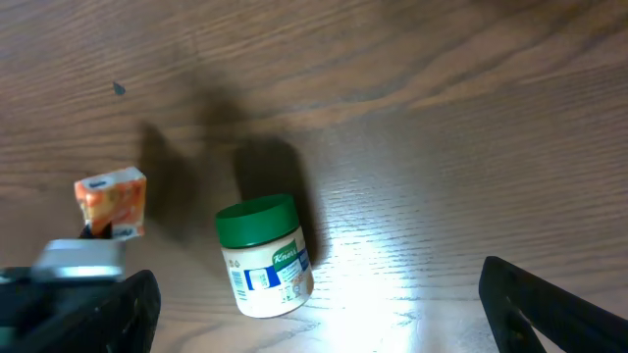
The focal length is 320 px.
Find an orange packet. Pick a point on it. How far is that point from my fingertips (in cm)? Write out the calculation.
Where the fingertips would meet: at (310, 292), depth: about 9.5 cm
Orange packet: at (110, 194), depth: about 26.9 cm
Ahead = object depth - fingertip depth = 26.9 - 9.5 = 17.4 cm
Right of the fingertips: about -17.1 cm
Down from the fingertips: about -1.8 cm
Straight-line distance = sqrt(ahead^2 + right^2 + down^2) = sqrt(17.4^2 + (-17.1)^2 + (-1.8)^2) = 24.5 cm
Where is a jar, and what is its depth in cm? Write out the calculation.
Position in the image: (260, 233)
Opposite edges: (226, 267), (304, 246)
Size in pixels = sqrt((304 - 226)^2 + (267 - 246)^2) = 81 px
Physical size: about 6.1 cm
Depth = focal length * physical size / size in pixels = 320 * 6.1 / 81 = 24.1 cm
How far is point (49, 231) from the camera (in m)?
0.39
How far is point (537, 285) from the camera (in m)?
0.07
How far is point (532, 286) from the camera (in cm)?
7.3
